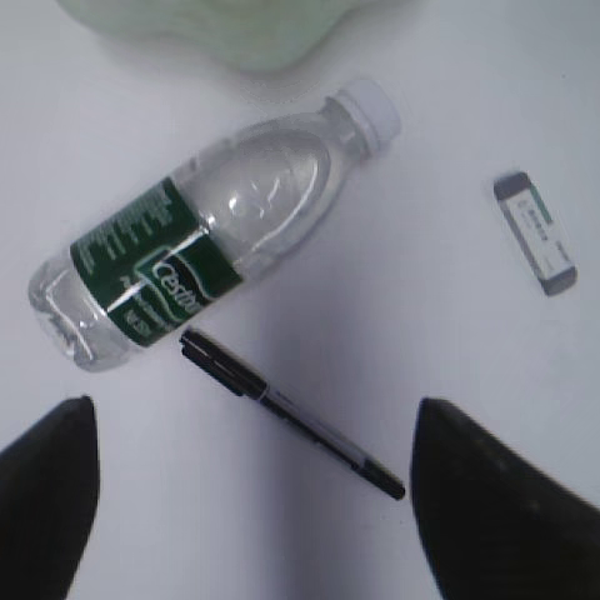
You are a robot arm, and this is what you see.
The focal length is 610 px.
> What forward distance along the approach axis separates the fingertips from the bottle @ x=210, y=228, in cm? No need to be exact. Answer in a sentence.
Looking down the gripper's axis, the fingertips are behind the bottle @ x=210, y=228 by 14 cm.
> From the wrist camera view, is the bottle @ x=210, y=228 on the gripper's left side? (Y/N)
Y
